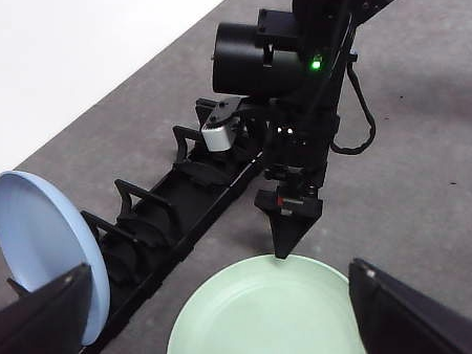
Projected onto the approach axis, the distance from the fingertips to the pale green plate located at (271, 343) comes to 11 in.
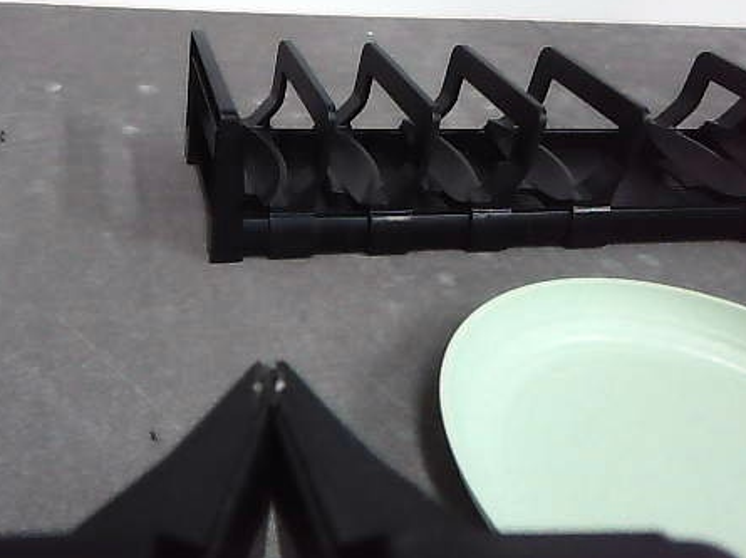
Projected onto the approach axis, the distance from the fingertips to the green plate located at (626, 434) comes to 5 in.
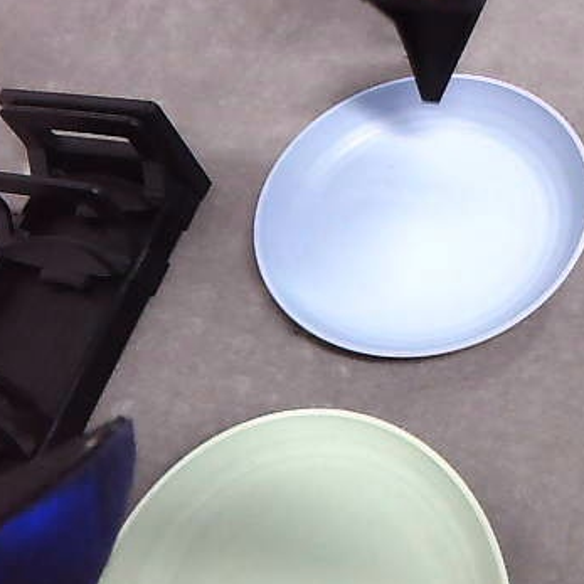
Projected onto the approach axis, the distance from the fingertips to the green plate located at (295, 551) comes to 8 in.
